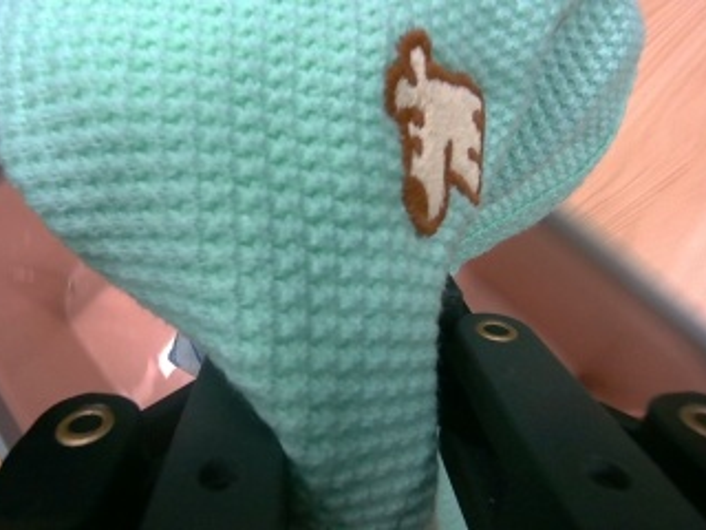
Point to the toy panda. Not found
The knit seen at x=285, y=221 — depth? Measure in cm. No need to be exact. ~6 centimetres
